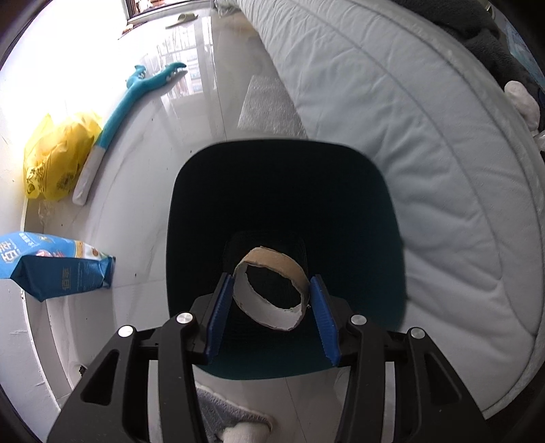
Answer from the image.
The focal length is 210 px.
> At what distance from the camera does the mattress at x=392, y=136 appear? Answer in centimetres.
Its depth is about 16.7 cm.
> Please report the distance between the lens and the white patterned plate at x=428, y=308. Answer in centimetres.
This photo doesn't show any white patterned plate.
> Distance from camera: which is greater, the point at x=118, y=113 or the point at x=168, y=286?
The point at x=118, y=113 sits farther back.
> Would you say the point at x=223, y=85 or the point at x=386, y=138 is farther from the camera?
The point at x=223, y=85, I'd say.
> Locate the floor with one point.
x=191, y=112
